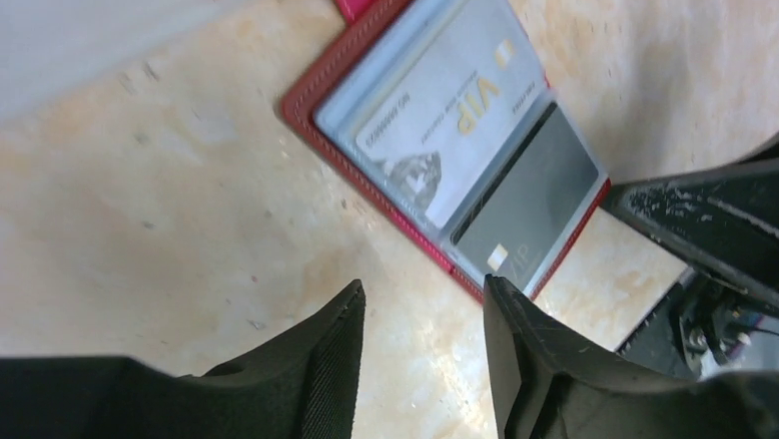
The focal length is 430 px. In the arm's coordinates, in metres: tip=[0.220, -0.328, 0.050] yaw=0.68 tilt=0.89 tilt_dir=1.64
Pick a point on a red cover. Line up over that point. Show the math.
Red cover: pixel (350, 45)
Where the gripper would land: (378, 264)
Offset right in the image ≈ -0.013 m
Offset up in the image ≈ 0.083 m
Image right, in the arm's axes = (cos(yaw), sin(yaw)) = (cos(0.68), sin(0.68)) = (0.778, 0.629)
Image up, in the arm's axes = (-sin(yaw), cos(yaw)) = (-0.629, 0.778)
Move = offset right × image right + offset up × image up = -0.013 × (0.778, 0.629) + 0.083 × (-0.629, 0.778) = (-0.062, 0.056) m
New position = tip + move = (0.220, -0.328) + (-0.062, 0.056) = (0.158, -0.272) m
Length of the move = √((-0.062)² + 0.056²) = 0.084 m
Lined up already (within 0.02 m)? 0.084 ≥ 0.02, so no
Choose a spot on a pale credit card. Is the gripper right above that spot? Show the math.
Pale credit card: pixel (437, 130)
Where the gripper would land: (378, 264)
Offset right in the image ≈ 0.021 m
Offset up in the image ≈ 0.054 m
Image right, in the arm's axes = (cos(yaw), sin(yaw)) = (cos(0.68), sin(0.68)) = (0.778, 0.629)
Image up, in the arm's axes = (-sin(yaw), cos(yaw)) = (-0.629, 0.778)
Move = offset right × image right + offset up × image up = 0.021 × (0.778, 0.629) + 0.054 × (-0.629, 0.778) = (-0.018, 0.055) m
New position = tip + move = (0.220, -0.328) + (-0.018, 0.055) = (0.202, -0.273) m
Length of the move = √((-0.018)² + 0.055²) = 0.058 m
Lined up (within 0.02 m)? 0.058 ≥ 0.02, so no
